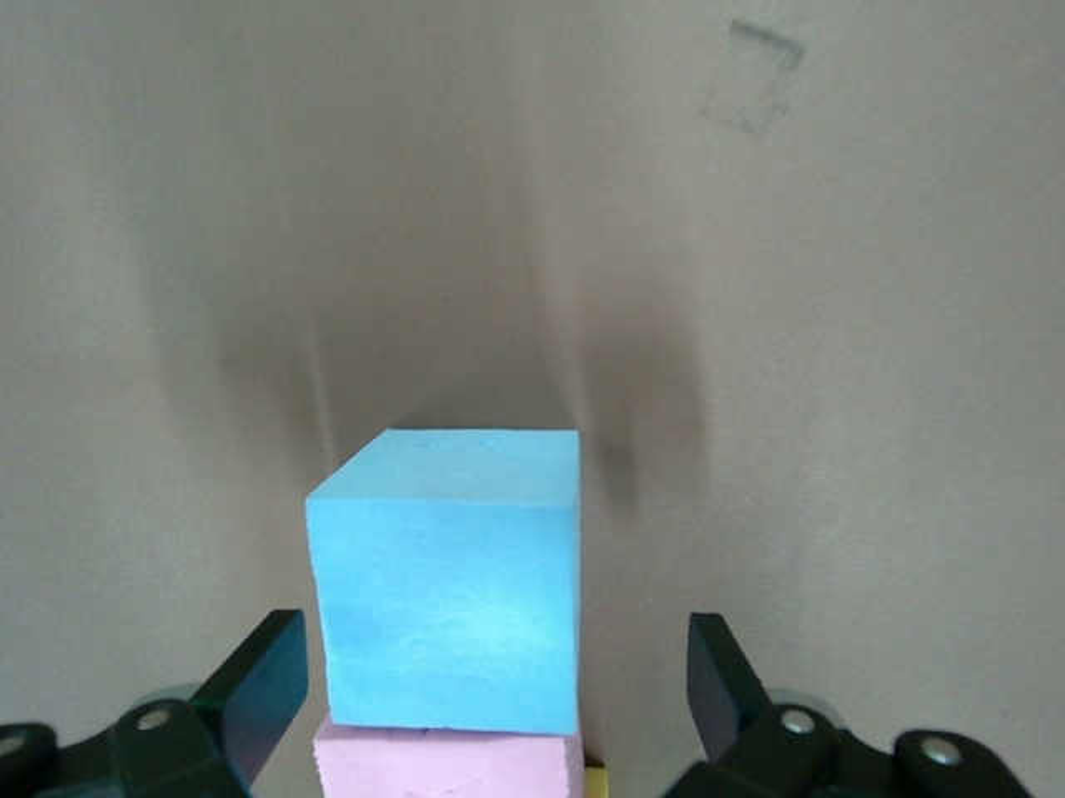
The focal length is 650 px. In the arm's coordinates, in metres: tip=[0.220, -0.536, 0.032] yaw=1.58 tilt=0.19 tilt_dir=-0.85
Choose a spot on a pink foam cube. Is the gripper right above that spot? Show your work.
Pink foam cube: at (450, 770)
Where the gripper would land: (497, 649)
Error right in the picture ≈ -0.009 m
Error up in the picture ≈ -0.024 m
Picture right, in the arm's axes = (cos(yaw), sin(yaw)) = (cos(1.58), sin(1.58)) = (-0.009, 1.000)
Picture up, in the arm's axes = (-sin(yaw), cos(yaw)) = (-1.000, -0.009)
Move = error right × picture right + error up × picture up = -0.009 × (-0.009, 1.000) + (-0.024) × (-1.000, -0.009) = (0.024, -0.009) m
Goal = tip + move = (0.220, -0.536) + (0.024, -0.009) = (0.244, -0.545) m
Distance to move = √(0.024² + (-0.009)²) = 0.026 m
Lined up (within 0.02 m)? 0.026 ≥ 0.02, so no
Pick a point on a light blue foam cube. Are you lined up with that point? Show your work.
Light blue foam cube: at (450, 599)
Where the gripper would land: (497, 649)
Error right in the picture ≈ -0.007 m
Error up in the picture ≈ 0.022 m
Picture right, in the arm's axes = (cos(yaw), sin(yaw)) = (cos(1.58), sin(1.58)) = (-0.009, 1.000)
Picture up, in the arm's axes = (-sin(yaw), cos(yaw)) = (-1.000, -0.009)
Move = error right × picture right + error up × picture up = -0.007 × (-0.009, 1.000) + 0.022 × (-1.000, -0.009) = (-0.022, -0.007) m
Goal = tip + move = (0.220, -0.536) + (-0.022, -0.007) = (0.198, -0.543) m
Distance to move = √((-0.022)² + (-0.007)²) = 0.023 m
Lined up (within 0.02 m)? 0.023 ≥ 0.02, so no
